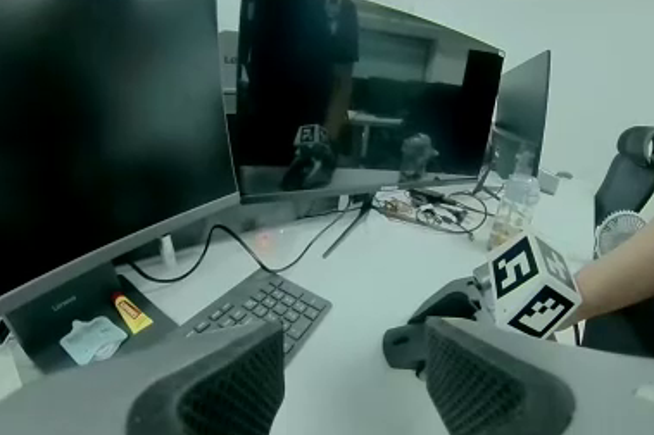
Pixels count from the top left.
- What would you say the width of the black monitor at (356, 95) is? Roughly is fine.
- In reality, the black monitor at (356, 95) is 36 cm wide.
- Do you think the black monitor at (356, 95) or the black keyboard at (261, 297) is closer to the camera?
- In the depth comparison of the black monitor at (356, 95) and the black keyboard at (261, 297), the closer one is the black keyboard.
